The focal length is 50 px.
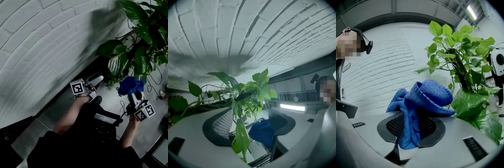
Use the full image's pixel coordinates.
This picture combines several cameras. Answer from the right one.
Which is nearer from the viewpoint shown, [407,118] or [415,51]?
[407,118]

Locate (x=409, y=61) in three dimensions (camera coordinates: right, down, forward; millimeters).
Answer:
(-132, -300, 615)

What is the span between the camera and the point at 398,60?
575 mm

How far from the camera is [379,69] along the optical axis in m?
0.48

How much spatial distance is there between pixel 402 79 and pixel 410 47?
21.92 inches

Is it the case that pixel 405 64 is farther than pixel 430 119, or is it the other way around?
pixel 405 64

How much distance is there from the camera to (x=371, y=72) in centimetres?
44.2

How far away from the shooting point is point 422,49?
2.388 feet

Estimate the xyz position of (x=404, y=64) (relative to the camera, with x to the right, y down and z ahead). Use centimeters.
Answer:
(-19.8, -25.5, 58.6)

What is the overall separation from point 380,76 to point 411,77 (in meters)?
0.37

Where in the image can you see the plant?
[461, 65]

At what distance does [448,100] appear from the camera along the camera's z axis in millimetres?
80

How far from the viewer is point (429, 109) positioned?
0.08 meters

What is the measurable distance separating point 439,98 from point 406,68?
583 mm

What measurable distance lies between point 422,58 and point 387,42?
0.68 meters

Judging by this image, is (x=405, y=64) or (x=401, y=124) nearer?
(x=401, y=124)

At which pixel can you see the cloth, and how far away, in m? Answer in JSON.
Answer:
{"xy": [420, 99], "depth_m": 0.077}

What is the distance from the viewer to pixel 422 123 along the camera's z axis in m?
0.08

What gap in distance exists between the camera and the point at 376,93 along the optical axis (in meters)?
0.42
